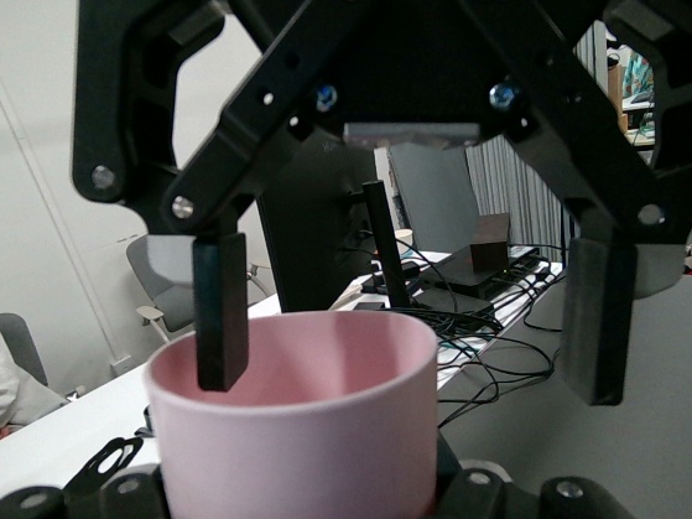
Query: What depth does the camera see the cup @ [296, 446] at in millimeters?
Result: 83
Query: What depth does the camera see point [47, 278] at in millimeters?
Result: 1973
Query: What depth does the camera see point [48, 193] at in millimeters?
Result: 1950
Query: What depth does the camera see point [549, 449] at in millimeters?
Result: 622
Query: What depth does the camera see point [654, 374] at in millimeters?
Result: 714
Query: What depth does the camera see point [71, 214] at in millimeters?
Result: 2012
Query: What is the distance between point [549, 449] and the cup @ [296, 446], measured point to point in millimeters?
Result: 644
